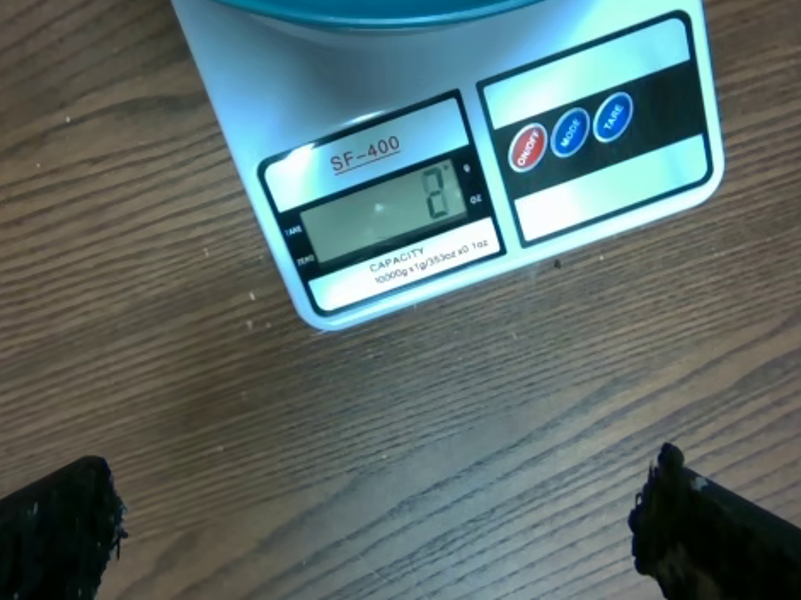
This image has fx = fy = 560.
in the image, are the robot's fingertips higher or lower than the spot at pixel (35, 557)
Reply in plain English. In the image, the robot's fingertips appear higher than the spot at pixel (35, 557).
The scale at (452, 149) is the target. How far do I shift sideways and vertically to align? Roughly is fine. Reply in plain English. Centering the claw on the scale means moving it 2 cm to the right and 4 cm up.
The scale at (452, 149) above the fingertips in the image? Yes.
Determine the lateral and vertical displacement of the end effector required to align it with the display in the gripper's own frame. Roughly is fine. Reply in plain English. The alignment correction needed for the display in the tool frame is 1 cm to the right and 2 cm up.
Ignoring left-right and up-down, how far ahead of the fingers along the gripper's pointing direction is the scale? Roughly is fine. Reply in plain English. In the gripper's forward direction, the gap from the tips to the scale measures 11 cm.
